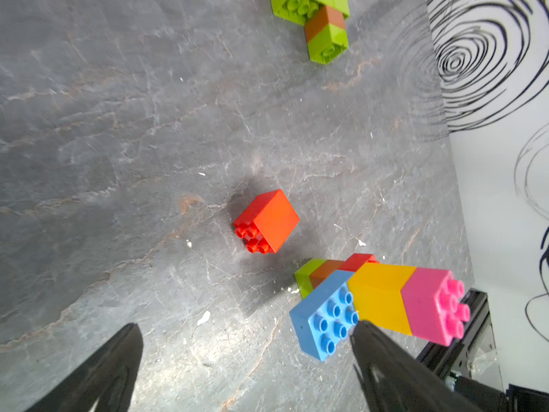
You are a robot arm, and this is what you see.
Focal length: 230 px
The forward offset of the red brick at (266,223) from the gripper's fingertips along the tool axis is 9.1 cm.
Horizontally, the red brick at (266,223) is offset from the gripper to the right.
